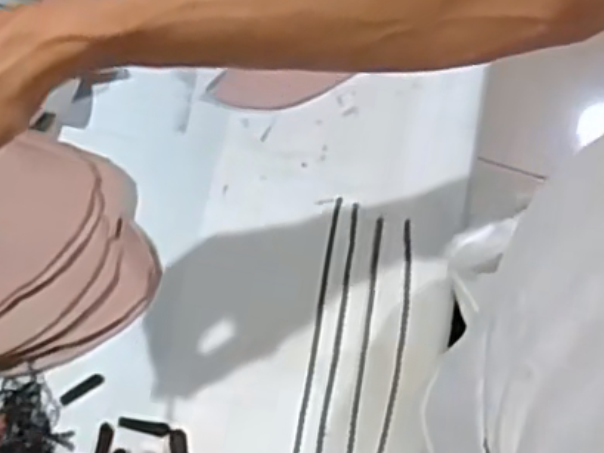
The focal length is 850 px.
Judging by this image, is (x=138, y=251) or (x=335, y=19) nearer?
(x=335, y=19)

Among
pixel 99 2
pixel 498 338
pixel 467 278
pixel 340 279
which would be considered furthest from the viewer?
pixel 340 279

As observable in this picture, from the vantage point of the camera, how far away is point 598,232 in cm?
38.8

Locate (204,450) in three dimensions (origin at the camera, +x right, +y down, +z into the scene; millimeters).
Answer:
(-77, 177, 677)

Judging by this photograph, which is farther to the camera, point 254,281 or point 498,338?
point 254,281

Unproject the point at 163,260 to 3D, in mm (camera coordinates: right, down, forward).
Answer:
(-117, 28, 720)

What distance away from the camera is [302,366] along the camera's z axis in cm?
69.6

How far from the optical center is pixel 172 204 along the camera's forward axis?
0.729 metres

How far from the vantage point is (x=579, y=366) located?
38.4cm

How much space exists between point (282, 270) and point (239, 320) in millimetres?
55

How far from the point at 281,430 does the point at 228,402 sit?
4.8 cm

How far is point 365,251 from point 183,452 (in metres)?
0.217

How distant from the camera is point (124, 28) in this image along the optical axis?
376mm

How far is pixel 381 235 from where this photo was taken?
0.716 metres

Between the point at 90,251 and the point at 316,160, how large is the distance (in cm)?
20.6

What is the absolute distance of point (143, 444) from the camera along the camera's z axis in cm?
68.0

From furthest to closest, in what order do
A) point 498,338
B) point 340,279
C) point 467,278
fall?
1. point 340,279
2. point 467,278
3. point 498,338

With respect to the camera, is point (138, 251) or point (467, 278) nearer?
point (467, 278)

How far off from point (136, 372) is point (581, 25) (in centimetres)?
44.9

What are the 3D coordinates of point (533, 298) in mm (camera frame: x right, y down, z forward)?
(119, 37, 439)

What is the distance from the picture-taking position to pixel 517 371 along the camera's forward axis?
0.449 meters

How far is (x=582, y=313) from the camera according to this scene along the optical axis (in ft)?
1.274

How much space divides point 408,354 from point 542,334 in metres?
0.279
